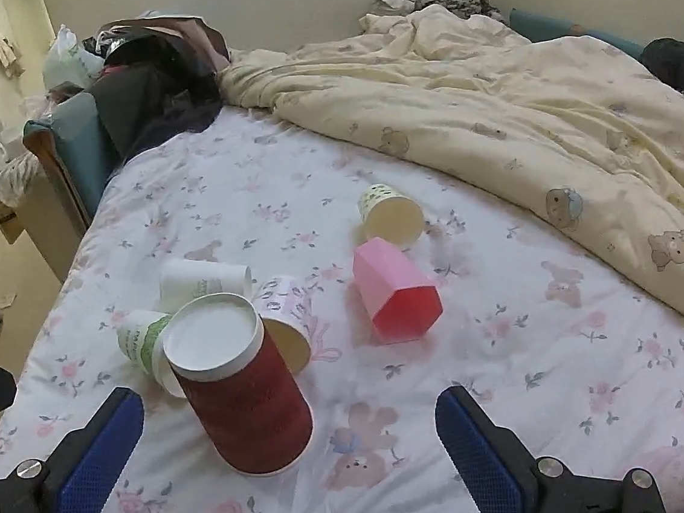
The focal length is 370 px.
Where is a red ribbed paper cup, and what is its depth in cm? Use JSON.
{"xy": [228, 365], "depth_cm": 19.1}
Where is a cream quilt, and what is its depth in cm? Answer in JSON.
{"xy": [564, 128], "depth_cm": 45.1}
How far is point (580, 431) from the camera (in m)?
0.206
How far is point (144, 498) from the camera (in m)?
0.245
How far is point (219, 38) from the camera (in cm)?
112.7
